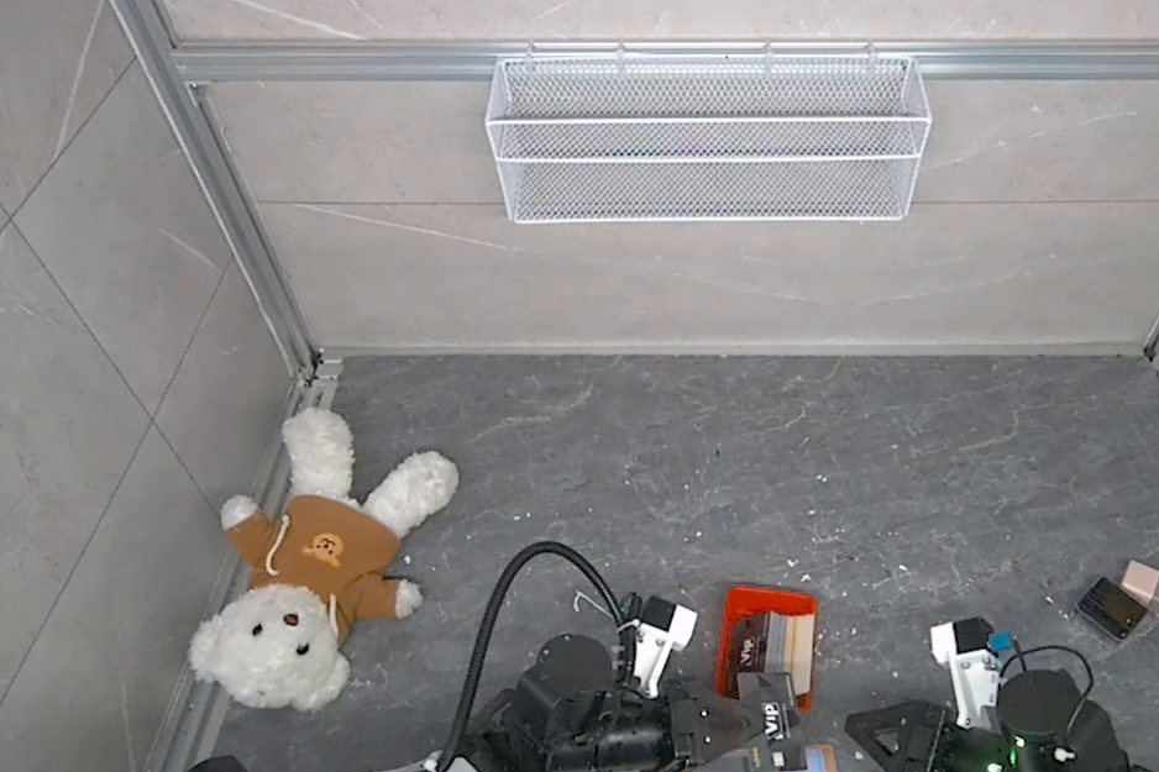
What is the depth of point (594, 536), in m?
1.047
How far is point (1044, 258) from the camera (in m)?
1.147
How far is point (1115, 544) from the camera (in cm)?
104.6
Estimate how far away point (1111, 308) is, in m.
1.226
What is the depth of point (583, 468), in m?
1.114
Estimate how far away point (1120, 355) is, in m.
1.264
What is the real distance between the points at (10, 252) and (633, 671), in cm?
61.7
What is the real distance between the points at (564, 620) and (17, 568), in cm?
49.1
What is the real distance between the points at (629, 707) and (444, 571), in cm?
37.4
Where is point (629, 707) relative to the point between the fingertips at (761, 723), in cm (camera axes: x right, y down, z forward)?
-11.1, -3.0, -5.1
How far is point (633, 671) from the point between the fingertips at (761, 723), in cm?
12.8
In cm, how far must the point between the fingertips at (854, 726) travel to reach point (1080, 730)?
23.5
